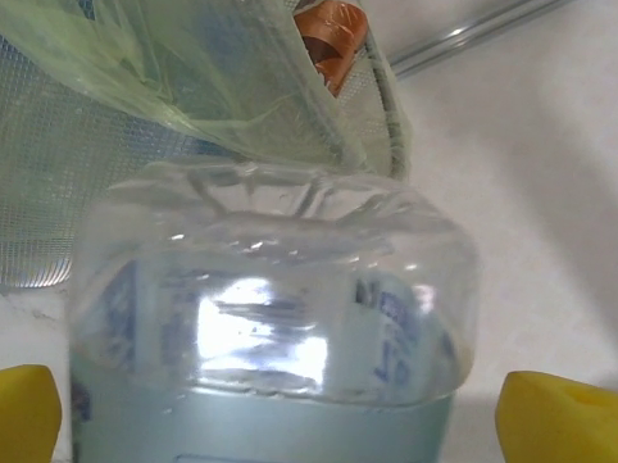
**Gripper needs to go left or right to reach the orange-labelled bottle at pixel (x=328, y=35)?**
right

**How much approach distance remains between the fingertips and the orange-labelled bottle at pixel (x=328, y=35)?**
11.5 inches

